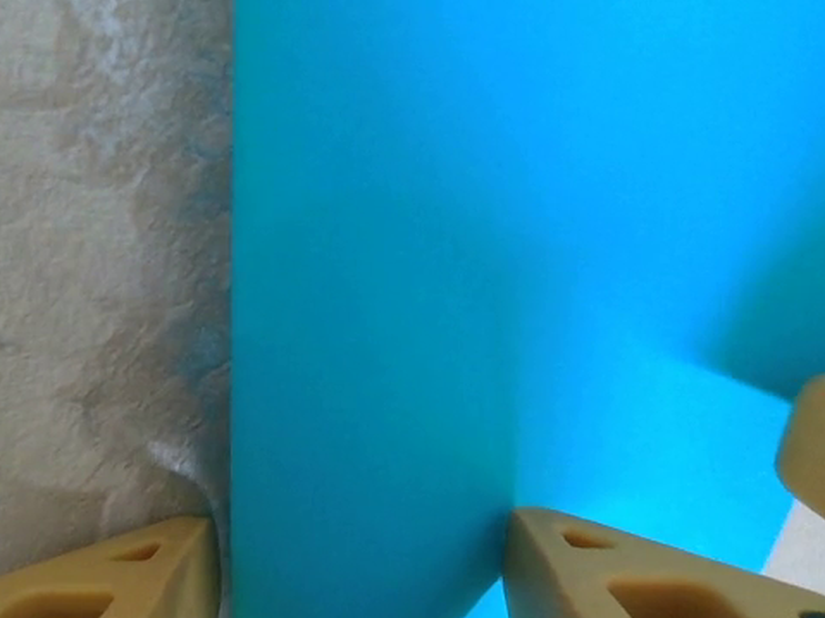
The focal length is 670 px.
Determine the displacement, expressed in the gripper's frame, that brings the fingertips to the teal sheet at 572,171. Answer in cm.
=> right by 2.6 cm, up by 5.0 cm, forward by 1.0 cm
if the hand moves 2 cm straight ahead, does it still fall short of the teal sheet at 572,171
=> no
